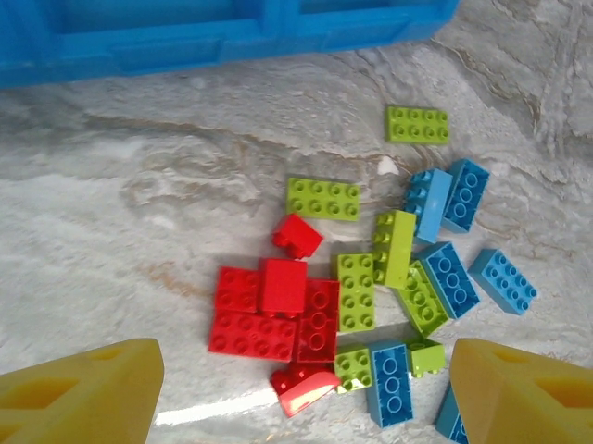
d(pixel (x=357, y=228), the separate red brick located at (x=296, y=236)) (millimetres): 72
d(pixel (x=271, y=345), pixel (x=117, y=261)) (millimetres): 130
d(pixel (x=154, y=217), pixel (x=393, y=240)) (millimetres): 190
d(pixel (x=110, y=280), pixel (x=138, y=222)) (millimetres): 47
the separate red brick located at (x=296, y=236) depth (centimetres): 27.6
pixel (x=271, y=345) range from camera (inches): 10.9
